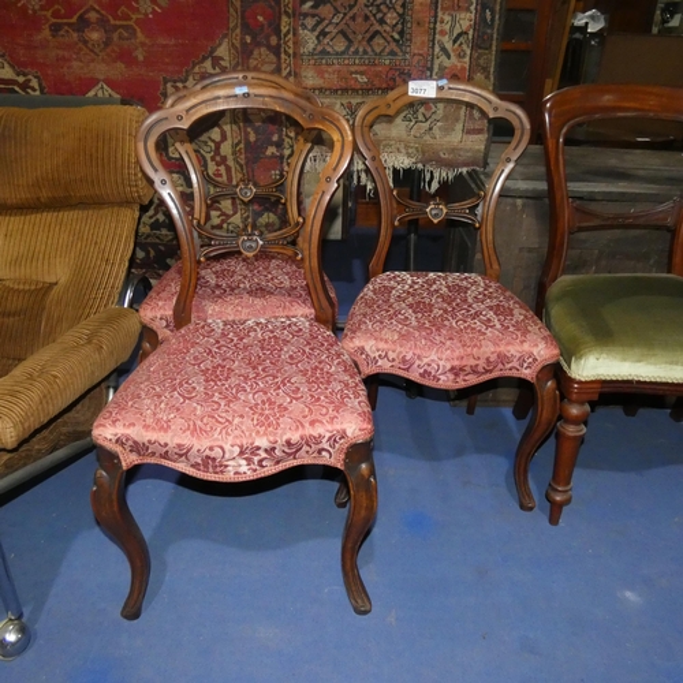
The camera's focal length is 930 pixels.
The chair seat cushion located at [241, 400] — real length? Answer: Estimated 0.4 m.
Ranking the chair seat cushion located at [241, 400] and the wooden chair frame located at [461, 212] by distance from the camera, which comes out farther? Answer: That's the wooden chair frame.
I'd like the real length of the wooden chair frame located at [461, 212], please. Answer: It measures roughly 0.9 m.
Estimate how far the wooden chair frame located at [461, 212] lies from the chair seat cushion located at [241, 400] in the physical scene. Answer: Somewhere around 0.7 m.
